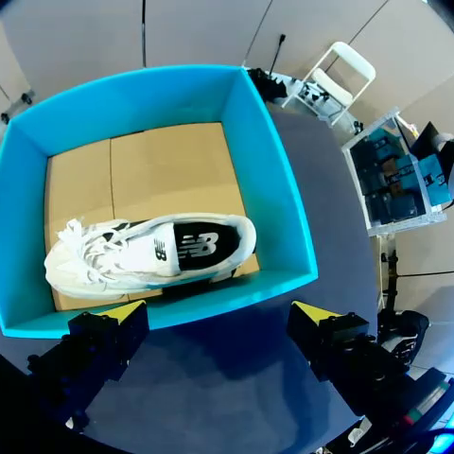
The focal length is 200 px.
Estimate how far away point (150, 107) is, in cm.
25.6
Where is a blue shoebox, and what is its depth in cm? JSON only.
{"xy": [102, 109], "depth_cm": 22.0}
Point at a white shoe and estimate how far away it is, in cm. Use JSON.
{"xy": [106, 260], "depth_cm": 18.9}
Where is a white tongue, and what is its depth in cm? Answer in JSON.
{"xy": [150, 253], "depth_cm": 19.0}
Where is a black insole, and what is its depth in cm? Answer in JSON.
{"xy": [199, 245], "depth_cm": 20.7}
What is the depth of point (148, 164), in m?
0.30
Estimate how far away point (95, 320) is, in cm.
6.9
